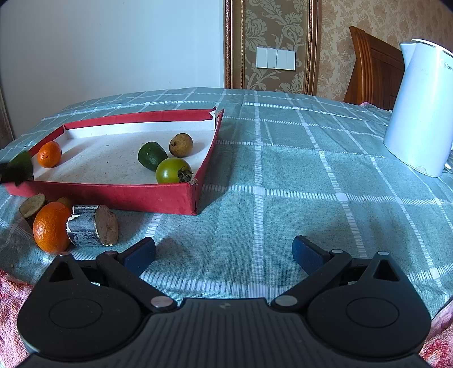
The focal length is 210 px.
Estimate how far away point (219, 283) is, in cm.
13.2
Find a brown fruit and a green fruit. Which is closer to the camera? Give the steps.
Brown fruit: at (181, 143), depth: about 24.4 cm
Green fruit: at (151, 153), depth: about 22.1 cm
Depths: 22.1 < 24.4
Answer: green fruit
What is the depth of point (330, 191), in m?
0.210
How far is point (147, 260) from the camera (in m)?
0.121
